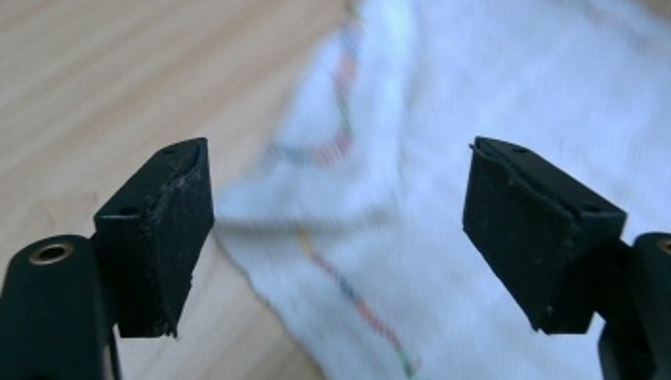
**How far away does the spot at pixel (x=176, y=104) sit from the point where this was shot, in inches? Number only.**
8.0

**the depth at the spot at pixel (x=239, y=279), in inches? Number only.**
6.5

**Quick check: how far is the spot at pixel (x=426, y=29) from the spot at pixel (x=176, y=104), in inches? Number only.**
5.7

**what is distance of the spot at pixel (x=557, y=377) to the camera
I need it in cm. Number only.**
15.7

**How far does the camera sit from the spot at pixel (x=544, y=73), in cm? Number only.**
22.7

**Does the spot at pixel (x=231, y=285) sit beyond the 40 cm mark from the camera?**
no

